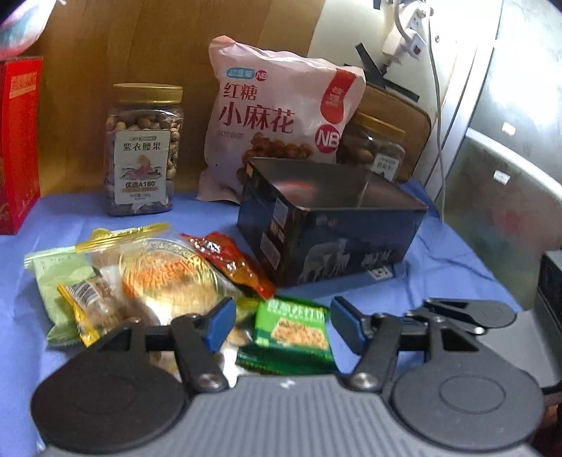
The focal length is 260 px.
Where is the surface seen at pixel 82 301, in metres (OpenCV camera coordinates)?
(-0.127, 0.038, 0.123)

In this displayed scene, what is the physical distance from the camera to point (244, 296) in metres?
0.20

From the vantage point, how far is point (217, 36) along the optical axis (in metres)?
0.27

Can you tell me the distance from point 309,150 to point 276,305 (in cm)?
23.1

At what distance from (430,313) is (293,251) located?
0.409 feet

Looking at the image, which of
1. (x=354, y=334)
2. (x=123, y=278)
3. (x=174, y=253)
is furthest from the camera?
(x=174, y=253)

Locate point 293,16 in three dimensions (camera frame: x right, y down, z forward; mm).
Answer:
(9, -335, 285)

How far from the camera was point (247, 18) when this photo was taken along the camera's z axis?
0.26 metres

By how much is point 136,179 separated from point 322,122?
25.3 centimetres

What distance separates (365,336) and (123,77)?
0.38 m

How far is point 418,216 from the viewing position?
294 mm

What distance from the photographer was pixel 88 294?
12.8 cm

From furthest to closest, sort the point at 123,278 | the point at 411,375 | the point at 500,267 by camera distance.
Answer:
the point at 500,267 → the point at 123,278 → the point at 411,375

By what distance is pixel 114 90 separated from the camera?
207 millimetres

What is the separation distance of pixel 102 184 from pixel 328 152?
33.0cm

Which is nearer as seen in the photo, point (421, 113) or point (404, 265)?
point (404, 265)

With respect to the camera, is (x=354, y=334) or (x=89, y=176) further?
(x=89, y=176)

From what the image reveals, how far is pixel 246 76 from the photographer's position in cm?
27.6

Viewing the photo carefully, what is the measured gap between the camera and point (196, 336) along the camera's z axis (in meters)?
0.08

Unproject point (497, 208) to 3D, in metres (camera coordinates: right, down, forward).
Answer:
(0.477, -0.073, 0.450)

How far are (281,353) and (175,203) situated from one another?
0.852 ft

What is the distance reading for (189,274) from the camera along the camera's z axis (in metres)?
0.17

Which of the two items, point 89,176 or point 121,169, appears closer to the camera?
point 121,169
